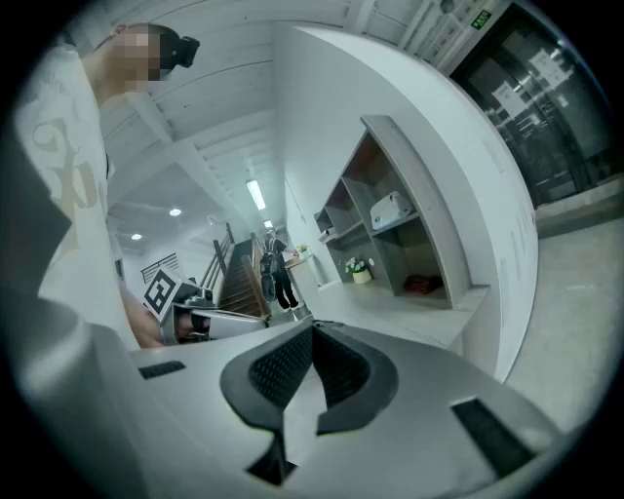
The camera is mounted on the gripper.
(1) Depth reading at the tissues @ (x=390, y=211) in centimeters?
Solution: Depth: 44.2 centimetres.
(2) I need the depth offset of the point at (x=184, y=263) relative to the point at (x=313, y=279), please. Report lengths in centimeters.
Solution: 75.2 centimetres behind.
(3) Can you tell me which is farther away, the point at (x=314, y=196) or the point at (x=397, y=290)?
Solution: I'd go with the point at (x=314, y=196).
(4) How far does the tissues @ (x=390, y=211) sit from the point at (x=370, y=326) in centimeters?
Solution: Estimated: 38.5 centimetres.
